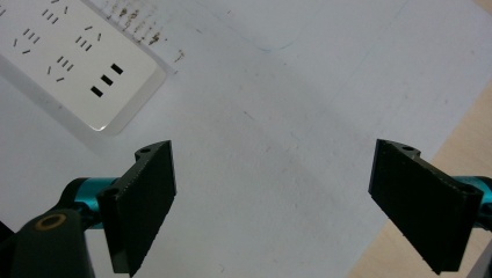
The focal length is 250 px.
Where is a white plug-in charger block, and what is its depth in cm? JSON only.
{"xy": [82, 61], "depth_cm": 23.7}
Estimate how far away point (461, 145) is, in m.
0.273
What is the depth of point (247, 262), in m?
0.254
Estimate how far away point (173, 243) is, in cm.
25.3
